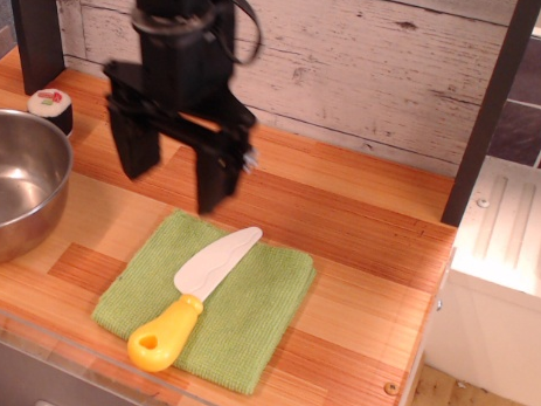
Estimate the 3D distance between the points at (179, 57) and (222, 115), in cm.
3.6
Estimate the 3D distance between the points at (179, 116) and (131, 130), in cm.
3.2
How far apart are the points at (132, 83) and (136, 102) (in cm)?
2.1
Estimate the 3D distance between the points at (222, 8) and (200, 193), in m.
0.097
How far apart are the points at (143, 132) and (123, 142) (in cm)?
1.5
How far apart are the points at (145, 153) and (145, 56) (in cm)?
7.8
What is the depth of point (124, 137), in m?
0.404
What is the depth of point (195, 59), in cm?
35.5
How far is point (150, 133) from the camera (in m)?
0.421
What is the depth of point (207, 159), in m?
0.366
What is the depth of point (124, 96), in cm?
39.9
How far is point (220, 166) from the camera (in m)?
0.366
